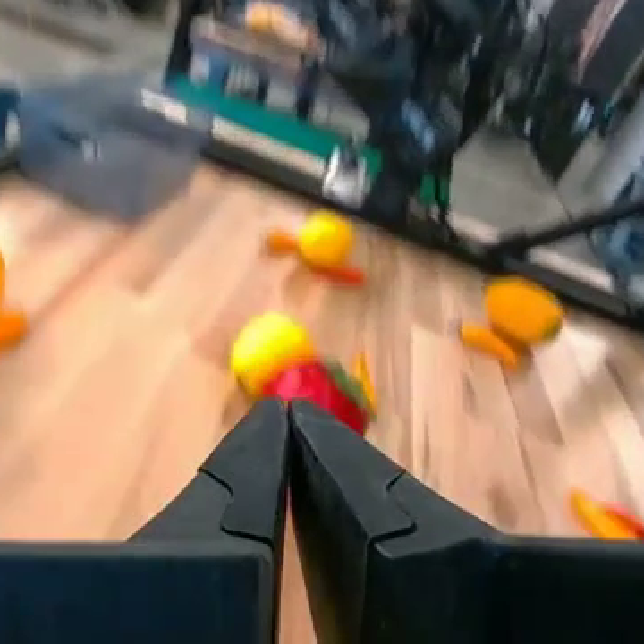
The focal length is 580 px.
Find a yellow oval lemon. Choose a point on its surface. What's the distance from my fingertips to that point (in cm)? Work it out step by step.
Where the fingertips would meet: at (291, 428), depth ~ 11.0 cm
Yellow oval lemon: at (328, 231), depth ~ 56.3 cm
Ahead = object depth - fingertip depth = 56.3 - 11.0 = 45.3 cm
Right of the fingertips ~ 7.7 cm
Down from the fingertips ~ -11.1 cm
Total distance = sqrt(ahead**2 + right**2 + down**2) = sqrt(45.3**2 + 7.7**2 + (-11.1)**2) = 47.3 cm
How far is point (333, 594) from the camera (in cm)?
7.4
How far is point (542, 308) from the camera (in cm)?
55.7
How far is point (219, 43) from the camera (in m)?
1.61
